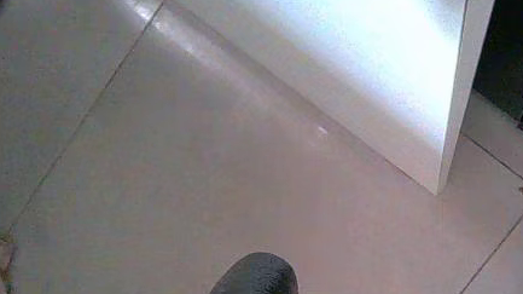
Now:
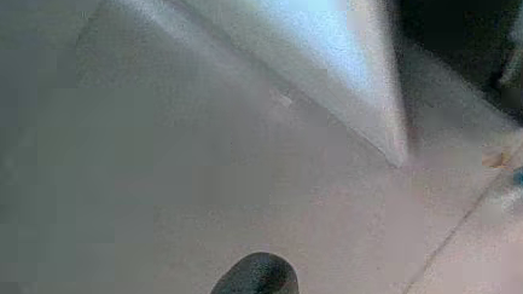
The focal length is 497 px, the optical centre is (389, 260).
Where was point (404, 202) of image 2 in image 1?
[439, 230]
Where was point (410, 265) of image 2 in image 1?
[446, 291]
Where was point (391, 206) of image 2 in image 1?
[427, 233]
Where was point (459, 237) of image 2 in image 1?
[494, 264]
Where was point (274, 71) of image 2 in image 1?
[311, 103]
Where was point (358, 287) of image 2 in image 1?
out of view
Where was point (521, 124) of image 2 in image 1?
out of view
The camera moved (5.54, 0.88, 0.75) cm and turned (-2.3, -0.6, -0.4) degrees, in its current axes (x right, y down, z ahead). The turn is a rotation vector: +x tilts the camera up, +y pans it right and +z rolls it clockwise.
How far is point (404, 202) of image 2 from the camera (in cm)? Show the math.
In image 1: (439, 230)
Lens distortion: small
Corrected for the turn = (439, 230) rotated by (2.3, 0.6, 0.4) degrees = (445, 210)
Parallax in x = 445 - 404 = 41 px
Pixels from centre = 445 - 389 = 56 px
Depth = (focal length * move right - pixels from centre * move ahead) / parallax = (497 * 5.54 - 56 * 0.75) / 41 = (2753.38 - 42) / 41 = 2711.38 / 41 = 66.1 cm
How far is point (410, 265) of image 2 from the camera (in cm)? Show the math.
In image 1: (446, 291)
Lens distortion: small
Corrected for the turn = (446, 291) rotated by (2.3, 0.6, 0.4) degrees = (451, 271)
Parallax in x = 451 - 410 = 41 px
Pixels from centre = 451 - 389 = 62 px
Depth = (focal length * move right - pixels from centre * move ahead) / parallax = (497 * 5.54 - 62 * 0.75) / 41 = (2753.38 - 46.5) / 41 = 2706.88 / 41 = 66.0 cm
